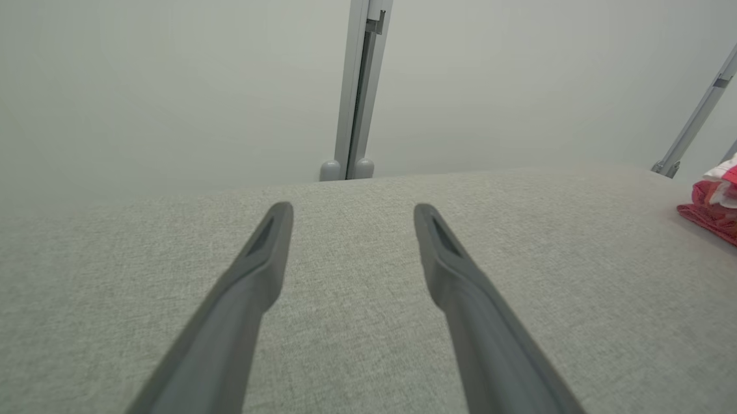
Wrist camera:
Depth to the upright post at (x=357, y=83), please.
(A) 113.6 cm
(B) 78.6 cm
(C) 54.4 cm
(C)
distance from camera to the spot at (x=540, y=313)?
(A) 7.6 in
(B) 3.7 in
(A)
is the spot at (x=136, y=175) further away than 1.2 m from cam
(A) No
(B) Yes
(A)
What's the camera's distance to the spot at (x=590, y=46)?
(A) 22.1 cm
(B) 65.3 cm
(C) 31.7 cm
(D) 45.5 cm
(B)
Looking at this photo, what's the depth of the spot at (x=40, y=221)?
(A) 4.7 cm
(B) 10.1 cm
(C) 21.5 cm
(C)
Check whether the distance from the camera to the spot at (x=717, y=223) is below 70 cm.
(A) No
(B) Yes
(B)
